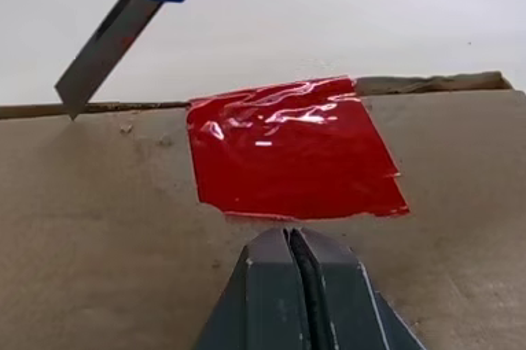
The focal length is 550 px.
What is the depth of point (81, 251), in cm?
11.1
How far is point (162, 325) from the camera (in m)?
0.10
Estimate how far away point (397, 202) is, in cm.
12.1
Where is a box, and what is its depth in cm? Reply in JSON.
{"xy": [84, 261], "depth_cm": 10.9}
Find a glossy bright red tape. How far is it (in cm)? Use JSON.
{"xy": [283, 151], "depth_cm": 13.1}
